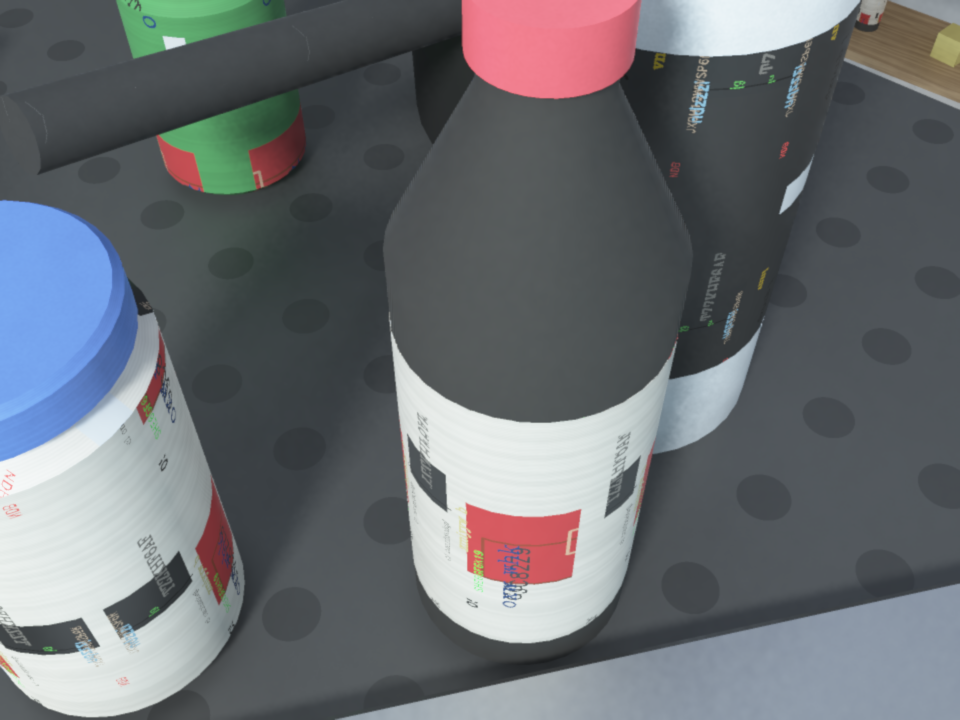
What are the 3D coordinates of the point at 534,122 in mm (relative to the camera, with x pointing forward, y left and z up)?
(179, -9, 41)

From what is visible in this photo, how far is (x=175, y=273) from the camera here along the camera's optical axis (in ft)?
1.333

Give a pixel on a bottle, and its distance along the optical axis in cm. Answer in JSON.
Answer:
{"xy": [533, 330], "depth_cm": 19.5}

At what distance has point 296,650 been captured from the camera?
1.006ft

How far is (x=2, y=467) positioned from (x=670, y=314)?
135mm

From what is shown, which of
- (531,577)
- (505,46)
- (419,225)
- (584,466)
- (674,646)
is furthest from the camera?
(674,646)

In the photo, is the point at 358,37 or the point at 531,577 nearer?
the point at 531,577

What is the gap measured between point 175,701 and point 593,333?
179 mm

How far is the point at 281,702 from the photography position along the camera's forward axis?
297 mm

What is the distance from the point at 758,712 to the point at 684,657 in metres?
0.024

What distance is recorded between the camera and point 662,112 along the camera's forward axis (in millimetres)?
245

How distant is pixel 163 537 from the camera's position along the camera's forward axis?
24.9 centimetres

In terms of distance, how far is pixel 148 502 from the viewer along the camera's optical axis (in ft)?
0.778

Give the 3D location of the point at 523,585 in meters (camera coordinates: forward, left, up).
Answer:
(0.266, -0.011, -0.057)

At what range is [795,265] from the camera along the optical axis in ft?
1.341

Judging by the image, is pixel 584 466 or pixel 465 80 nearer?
pixel 584 466

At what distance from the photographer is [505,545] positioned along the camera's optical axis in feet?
0.826

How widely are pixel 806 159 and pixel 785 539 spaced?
0.403 feet
